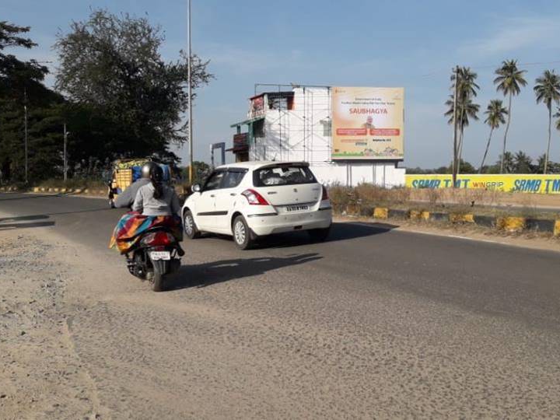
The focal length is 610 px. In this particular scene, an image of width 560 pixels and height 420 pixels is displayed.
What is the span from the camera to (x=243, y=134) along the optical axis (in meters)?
65.4

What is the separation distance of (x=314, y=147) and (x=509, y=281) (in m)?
53.8

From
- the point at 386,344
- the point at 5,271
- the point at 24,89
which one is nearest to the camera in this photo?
the point at 386,344

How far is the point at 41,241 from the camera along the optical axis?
13.7 meters

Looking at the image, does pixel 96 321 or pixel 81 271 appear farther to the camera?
pixel 81 271

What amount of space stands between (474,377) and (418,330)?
1.20m

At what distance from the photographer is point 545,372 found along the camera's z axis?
436 cm

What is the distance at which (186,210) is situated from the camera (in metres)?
13.3

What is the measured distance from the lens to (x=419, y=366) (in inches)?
178

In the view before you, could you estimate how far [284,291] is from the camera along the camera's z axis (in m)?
7.38

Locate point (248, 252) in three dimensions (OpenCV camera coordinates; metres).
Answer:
(-0.56, 0.76, 10.96)

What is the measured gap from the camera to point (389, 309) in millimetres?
6335

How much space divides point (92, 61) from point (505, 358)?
53.1m

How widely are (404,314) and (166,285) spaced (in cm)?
326

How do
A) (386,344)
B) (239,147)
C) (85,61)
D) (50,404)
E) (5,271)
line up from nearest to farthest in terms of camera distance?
(50,404) → (386,344) → (5,271) → (85,61) → (239,147)

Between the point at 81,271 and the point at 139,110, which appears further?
the point at 139,110

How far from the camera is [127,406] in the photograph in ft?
12.8

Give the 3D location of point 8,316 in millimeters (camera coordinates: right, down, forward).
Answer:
(-2776, 1088, 6324)

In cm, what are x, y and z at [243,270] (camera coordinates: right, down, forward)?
(-54, 88, 900)

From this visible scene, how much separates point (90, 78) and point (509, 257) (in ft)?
160

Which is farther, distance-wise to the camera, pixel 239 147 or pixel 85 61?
pixel 239 147

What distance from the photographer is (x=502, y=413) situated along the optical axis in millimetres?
3680

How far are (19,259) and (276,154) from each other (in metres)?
50.6
